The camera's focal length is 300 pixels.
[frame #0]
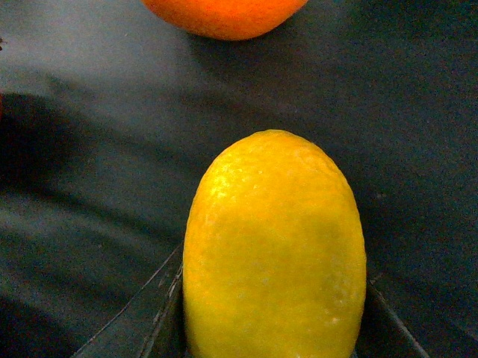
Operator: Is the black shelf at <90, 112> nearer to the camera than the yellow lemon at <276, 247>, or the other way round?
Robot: the yellow lemon
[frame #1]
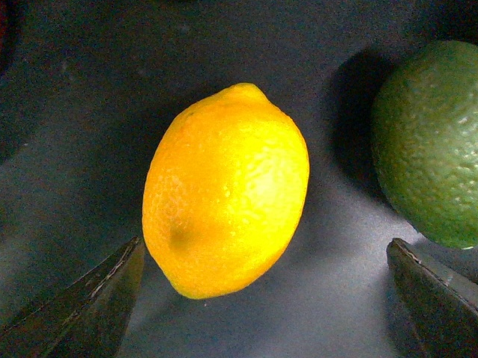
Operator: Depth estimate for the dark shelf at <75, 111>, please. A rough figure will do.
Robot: 0.17 meters
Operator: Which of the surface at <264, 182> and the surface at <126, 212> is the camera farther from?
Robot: the surface at <126, 212>
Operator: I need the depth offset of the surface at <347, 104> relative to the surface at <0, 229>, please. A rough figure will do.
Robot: -0.04 meters
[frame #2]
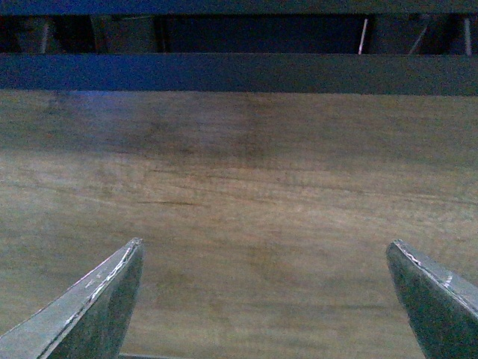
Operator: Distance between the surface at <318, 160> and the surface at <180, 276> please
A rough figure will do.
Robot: 0.21 meters
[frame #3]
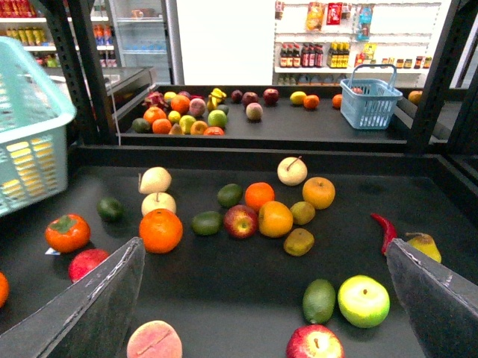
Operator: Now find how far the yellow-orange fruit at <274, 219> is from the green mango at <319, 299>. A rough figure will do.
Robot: 0.22 meters
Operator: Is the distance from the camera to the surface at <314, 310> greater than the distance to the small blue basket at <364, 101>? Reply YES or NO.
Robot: NO
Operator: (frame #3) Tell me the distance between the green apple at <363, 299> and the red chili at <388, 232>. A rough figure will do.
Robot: 0.27 meters
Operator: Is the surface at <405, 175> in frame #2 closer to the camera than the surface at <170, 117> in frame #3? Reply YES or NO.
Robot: YES
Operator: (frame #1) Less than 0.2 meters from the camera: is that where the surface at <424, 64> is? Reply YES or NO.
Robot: YES
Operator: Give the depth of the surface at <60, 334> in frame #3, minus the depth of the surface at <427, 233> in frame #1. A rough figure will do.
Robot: -0.06 meters
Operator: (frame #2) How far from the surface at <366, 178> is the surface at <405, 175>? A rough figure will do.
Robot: 0.03 meters
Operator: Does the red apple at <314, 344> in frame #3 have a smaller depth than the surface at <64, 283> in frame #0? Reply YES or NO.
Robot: NO
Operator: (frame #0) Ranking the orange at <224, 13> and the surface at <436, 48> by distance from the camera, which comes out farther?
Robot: the surface at <436, 48>
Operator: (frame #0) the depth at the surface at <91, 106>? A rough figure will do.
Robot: 0.17 meters
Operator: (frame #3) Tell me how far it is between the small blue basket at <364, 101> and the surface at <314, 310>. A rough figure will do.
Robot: 1.13 meters
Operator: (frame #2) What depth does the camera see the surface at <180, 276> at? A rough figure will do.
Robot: 0.35 meters
